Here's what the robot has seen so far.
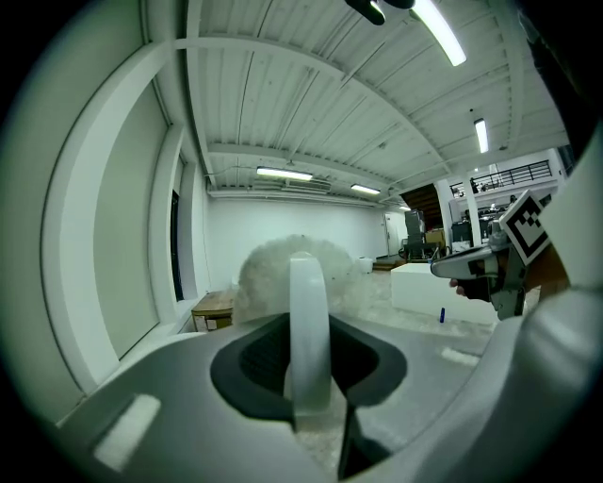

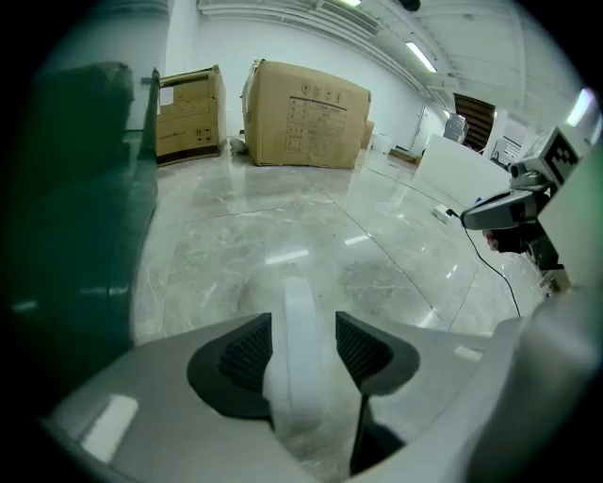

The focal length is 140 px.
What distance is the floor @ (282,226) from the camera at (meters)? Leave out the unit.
0.29
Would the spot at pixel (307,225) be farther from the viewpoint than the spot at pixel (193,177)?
Nope
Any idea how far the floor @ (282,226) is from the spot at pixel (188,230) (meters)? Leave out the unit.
0.19
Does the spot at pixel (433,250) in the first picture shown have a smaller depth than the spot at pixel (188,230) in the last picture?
Nope
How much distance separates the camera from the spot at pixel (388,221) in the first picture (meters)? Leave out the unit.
5.49
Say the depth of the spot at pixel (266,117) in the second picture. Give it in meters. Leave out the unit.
0.44
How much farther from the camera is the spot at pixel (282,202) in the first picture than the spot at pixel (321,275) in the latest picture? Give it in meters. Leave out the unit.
3.50
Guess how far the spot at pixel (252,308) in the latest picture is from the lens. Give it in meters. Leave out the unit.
0.16
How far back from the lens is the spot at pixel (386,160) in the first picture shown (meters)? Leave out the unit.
2.60
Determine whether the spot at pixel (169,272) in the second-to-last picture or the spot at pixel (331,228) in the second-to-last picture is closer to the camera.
spot at pixel (169,272) in the second-to-last picture
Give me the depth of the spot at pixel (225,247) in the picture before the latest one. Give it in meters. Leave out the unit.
3.04
